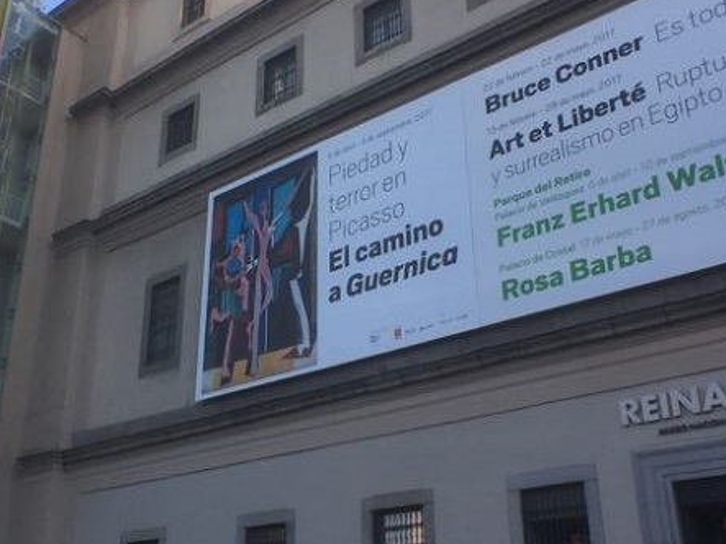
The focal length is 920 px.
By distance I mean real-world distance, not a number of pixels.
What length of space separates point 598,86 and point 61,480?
599 inches

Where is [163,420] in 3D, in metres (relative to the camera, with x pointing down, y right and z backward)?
(3.35, -4.53, -20.60)

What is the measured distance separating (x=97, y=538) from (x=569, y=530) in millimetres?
11426

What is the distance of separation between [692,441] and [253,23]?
50.4ft

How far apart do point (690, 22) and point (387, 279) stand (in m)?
6.97

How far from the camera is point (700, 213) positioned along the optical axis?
1428cm

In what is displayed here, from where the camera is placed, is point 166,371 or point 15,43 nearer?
point 166,371

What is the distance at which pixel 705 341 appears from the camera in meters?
14.0

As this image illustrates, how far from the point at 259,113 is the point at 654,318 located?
1176 centimetres

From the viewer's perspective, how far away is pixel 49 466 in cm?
2191

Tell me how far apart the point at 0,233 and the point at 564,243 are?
16.0m

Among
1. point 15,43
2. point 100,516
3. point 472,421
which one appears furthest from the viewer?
point 15,43

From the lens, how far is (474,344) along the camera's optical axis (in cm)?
1634

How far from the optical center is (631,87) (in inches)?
618

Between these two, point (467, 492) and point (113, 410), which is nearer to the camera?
point (467, 492)

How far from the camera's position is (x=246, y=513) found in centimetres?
1864

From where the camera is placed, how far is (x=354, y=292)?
59.5 feet

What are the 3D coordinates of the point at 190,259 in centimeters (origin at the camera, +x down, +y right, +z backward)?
(-30, -418, -2206)

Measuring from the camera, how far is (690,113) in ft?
48.5

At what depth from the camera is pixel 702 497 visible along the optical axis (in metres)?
13.6

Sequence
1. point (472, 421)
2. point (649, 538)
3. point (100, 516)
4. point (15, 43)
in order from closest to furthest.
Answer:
point (649, 538) < point (472, 421) < point (100, 516) < point (15, 43)

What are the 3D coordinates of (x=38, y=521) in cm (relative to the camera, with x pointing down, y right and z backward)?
(590, -768, -2147)

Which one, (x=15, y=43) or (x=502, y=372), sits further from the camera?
(x=15, y=43)
